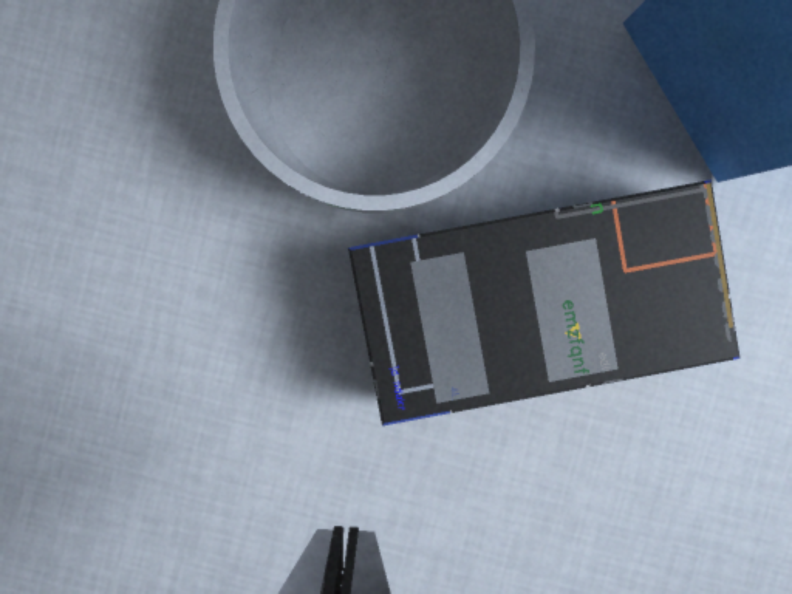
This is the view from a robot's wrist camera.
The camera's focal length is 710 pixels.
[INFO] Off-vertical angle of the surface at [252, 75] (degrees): 9
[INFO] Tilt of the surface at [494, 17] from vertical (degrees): 6
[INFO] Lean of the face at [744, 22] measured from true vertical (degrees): 0
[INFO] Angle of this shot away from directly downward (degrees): 3
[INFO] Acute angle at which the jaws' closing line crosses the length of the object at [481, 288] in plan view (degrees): 13
